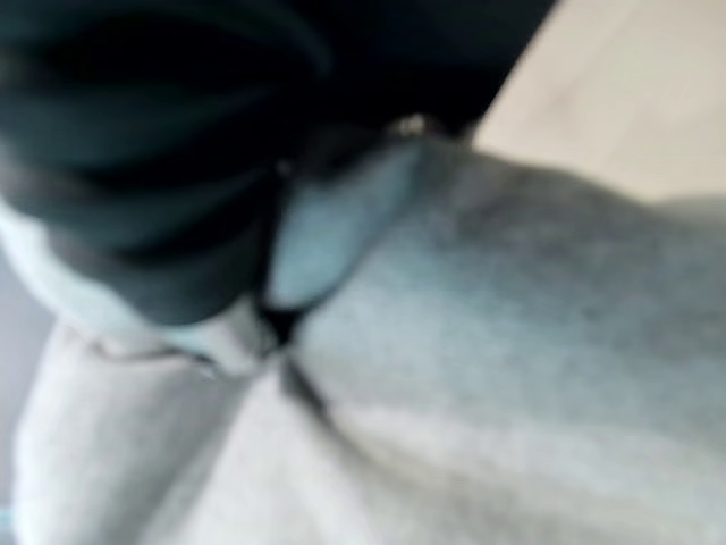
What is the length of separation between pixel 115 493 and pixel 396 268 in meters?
0.08

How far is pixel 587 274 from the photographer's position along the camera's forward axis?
0.06 m

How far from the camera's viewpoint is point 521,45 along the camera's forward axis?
7.7 centimetres

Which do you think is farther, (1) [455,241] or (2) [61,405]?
(2) [61,405]

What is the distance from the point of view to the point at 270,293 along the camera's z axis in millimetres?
75

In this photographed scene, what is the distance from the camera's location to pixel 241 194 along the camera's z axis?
6.4 cm

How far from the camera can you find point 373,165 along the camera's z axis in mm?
69

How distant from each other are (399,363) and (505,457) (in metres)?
0.02

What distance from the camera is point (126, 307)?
0.07m

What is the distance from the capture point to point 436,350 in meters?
0.06

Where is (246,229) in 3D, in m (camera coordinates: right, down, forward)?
(-0.019, -0.011, 0.069)

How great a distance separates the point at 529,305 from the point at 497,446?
0.081 feet

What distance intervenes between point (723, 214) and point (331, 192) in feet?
0.23

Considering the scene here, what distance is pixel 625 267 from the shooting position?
6.1 centimetres

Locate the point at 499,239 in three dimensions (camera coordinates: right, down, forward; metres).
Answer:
(0.028, -0.009, 0.064)

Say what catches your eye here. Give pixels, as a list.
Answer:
- cushion (511, 341)
